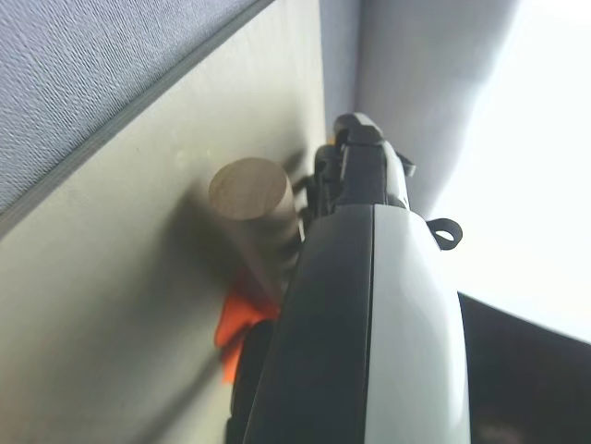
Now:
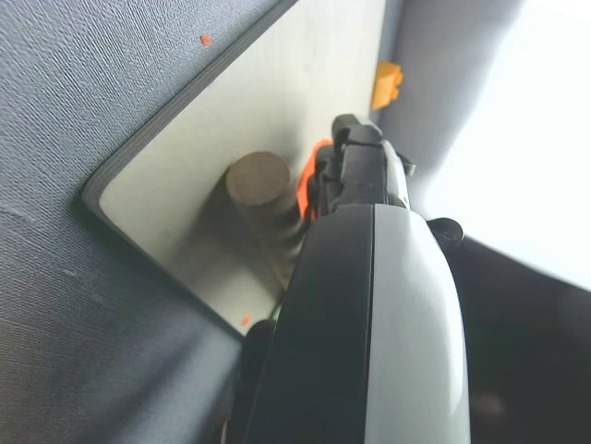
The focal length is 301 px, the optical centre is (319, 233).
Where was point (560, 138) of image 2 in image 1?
[556, 195]
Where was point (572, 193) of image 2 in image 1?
[576, 250]
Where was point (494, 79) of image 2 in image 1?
[472, 137]
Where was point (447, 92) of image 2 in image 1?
[420, 153]
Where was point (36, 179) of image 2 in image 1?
out of view
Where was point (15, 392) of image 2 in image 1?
out of view
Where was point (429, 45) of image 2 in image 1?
[394, 106]
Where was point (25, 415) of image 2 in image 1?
out of view
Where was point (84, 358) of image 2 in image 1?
out of view
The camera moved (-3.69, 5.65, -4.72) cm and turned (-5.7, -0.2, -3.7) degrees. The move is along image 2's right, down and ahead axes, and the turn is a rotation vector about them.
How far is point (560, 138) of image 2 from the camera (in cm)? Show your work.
Match in image 1: (556, 195)
Lens distortion: too large to triangulate
Estimated depth ~ 32.7 cm
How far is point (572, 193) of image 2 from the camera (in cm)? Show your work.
Match in image 1: (576, 250)
Lens distortion: too large to triangulate
Estimated depth ~ 37.6 cm
